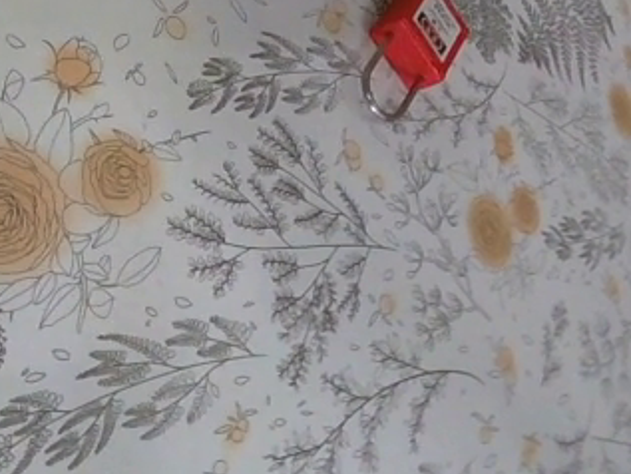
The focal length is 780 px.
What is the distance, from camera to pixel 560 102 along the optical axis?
0.496 meters

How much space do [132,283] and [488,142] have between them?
240 millimetres

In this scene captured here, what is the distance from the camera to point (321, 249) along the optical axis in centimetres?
32.2

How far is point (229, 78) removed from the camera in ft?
0.983

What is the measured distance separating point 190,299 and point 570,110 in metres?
0.329

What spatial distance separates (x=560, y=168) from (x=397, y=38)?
0.566 ft

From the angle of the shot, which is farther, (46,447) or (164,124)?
(164,124)

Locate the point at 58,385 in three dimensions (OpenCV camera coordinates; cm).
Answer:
(-7.7, 4.4, 23.4)

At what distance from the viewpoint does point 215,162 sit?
0.289 meters

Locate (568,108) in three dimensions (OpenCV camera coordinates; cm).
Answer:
(16.4, -8.4, 50.1)

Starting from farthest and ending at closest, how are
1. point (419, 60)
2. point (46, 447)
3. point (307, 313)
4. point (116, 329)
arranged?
point (419, 60) → point (307, 313) → point (116, 329) → point (46, 447)

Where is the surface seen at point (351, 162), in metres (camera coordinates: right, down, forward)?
(0.016, -0.033, 0.343)

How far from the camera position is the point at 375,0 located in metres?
0.374

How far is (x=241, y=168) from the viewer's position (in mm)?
297

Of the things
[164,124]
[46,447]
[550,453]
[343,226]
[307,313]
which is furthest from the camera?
[550,453]

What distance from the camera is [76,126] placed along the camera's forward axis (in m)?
0.250

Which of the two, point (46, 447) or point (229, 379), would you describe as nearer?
point (46, 447)

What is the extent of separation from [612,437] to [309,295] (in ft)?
0.835

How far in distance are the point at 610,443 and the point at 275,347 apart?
10.44 inches

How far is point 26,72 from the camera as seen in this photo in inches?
9.45

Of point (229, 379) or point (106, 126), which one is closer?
point (106, 126)

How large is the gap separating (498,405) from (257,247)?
0.549ft

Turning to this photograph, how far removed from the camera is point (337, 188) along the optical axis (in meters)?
0.335
